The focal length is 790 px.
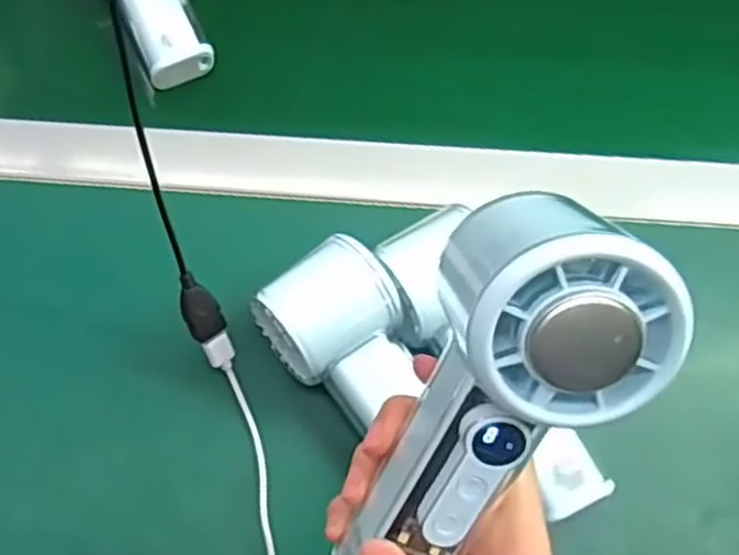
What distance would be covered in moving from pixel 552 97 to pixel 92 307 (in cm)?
40.4

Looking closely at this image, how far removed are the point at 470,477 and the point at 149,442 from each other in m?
0.201

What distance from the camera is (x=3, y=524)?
393mm

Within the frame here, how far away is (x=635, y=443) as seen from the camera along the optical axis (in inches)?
18.00

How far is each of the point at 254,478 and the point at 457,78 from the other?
0.392 metres

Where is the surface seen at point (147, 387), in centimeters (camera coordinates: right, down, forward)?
(-12.0, 5.9, 40.7)

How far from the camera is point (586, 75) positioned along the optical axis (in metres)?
0.651

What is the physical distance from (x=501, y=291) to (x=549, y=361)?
0.084ft

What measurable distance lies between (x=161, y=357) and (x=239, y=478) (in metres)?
0.075

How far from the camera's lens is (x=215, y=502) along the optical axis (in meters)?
0.388

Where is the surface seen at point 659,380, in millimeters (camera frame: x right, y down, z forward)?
(75, 28, 242)

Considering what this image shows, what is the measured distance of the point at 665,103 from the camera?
0.639m

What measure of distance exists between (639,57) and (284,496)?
16.93 inches

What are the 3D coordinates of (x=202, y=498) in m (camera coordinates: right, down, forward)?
(-0.086, 0.111, 0.388)

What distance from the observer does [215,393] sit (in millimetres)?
405

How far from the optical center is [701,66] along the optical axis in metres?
0.628

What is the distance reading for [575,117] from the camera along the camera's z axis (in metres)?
0.653

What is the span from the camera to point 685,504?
1.463 ft
